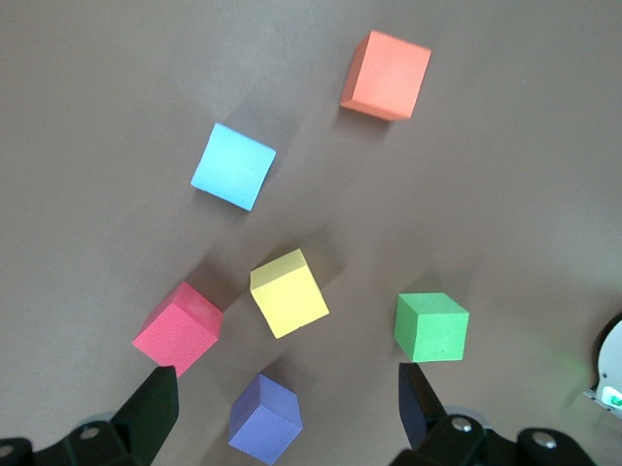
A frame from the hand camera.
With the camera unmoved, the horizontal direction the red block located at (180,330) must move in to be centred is right.
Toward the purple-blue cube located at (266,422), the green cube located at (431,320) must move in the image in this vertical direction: down.
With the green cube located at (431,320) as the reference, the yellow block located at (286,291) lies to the left in the picture.
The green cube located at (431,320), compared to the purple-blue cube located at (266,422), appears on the right side in the image.
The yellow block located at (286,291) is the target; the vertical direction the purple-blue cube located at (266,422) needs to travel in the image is up.
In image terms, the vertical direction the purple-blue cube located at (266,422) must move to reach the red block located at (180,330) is up.
